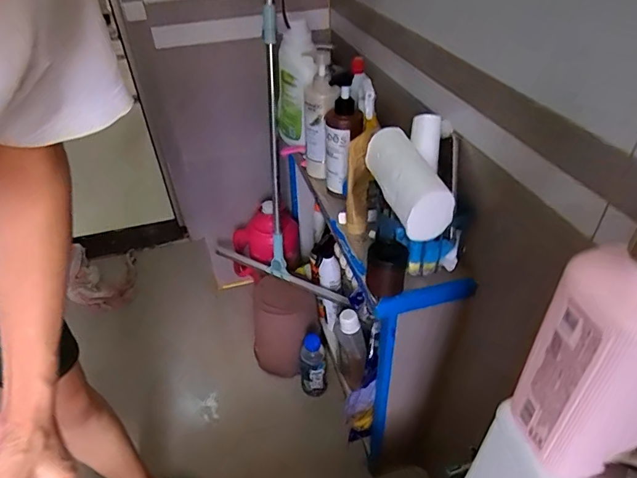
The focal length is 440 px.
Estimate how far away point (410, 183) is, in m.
0.60
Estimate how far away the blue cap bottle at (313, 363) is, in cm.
117.4
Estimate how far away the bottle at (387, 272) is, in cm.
65.8
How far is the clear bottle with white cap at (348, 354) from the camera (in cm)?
106.8
